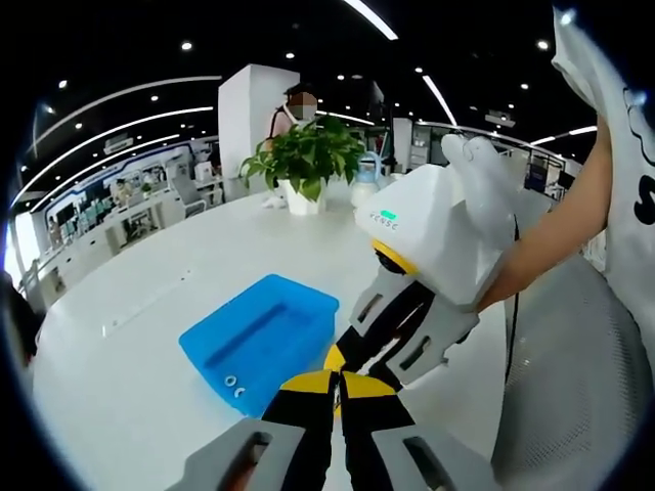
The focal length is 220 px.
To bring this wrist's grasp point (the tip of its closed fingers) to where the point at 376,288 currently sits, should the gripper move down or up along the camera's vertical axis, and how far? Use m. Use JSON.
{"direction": "up", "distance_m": 0.039}

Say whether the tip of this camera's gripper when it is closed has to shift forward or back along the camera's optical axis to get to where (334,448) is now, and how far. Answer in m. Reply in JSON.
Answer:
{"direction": "forward", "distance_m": 0.033}

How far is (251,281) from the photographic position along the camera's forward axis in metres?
0.388

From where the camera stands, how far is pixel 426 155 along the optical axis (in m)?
4.858

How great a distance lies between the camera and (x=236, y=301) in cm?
25.8

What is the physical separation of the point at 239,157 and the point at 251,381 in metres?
3.145

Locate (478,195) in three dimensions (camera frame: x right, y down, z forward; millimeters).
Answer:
(57, -28, 71)

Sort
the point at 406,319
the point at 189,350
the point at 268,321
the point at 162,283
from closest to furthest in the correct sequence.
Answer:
the point at 406,319 < the point at 189,350 < the point at 268,321 < the point at 162,283

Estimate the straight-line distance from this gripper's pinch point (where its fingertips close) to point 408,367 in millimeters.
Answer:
44

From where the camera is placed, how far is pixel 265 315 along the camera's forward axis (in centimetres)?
29.8

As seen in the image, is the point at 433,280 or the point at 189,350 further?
the point at 189,350

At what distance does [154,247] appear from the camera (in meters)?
0.569

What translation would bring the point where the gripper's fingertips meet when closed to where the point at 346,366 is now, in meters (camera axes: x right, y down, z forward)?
(0.002, 0.024, 0.045)

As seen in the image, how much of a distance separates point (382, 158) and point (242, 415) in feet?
6.317

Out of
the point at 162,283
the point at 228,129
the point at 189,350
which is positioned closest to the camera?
the point at 189,350

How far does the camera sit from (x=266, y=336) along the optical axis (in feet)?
0.890

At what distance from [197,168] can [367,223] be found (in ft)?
12.004

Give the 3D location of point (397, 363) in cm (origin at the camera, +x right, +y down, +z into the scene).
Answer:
(4.0, 6.7, 13.1)

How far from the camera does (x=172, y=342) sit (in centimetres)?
24.7

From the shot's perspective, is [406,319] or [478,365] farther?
[478,365]

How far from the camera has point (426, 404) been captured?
0.597 feet

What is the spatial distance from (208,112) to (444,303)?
5.628 meters

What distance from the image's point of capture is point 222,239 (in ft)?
1.867

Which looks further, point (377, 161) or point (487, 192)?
point (377, 161)

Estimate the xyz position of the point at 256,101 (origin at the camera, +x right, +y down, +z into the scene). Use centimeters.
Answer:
(-108.9, -214.5, 209.4)

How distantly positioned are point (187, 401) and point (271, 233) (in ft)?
1.593

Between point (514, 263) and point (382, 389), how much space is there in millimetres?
120
